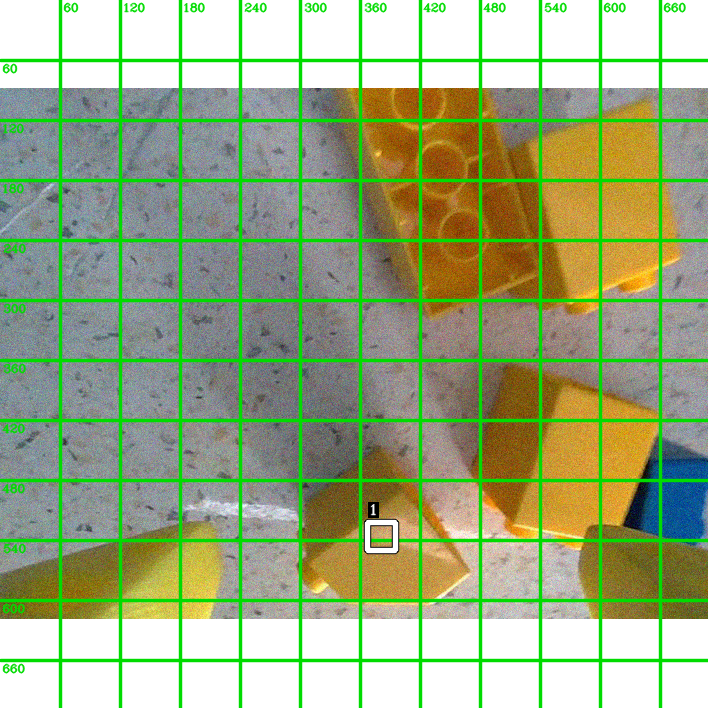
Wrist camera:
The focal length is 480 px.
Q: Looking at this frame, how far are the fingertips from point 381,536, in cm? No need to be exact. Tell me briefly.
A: I estimate 2 cm.
